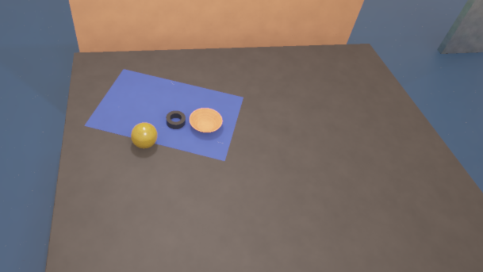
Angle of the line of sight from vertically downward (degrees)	41
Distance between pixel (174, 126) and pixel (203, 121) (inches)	3
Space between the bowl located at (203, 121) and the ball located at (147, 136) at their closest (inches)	4
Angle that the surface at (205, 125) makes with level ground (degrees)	0
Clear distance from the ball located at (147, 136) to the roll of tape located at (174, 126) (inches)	2
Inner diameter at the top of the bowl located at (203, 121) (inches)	3
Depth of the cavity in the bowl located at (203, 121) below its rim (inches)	1
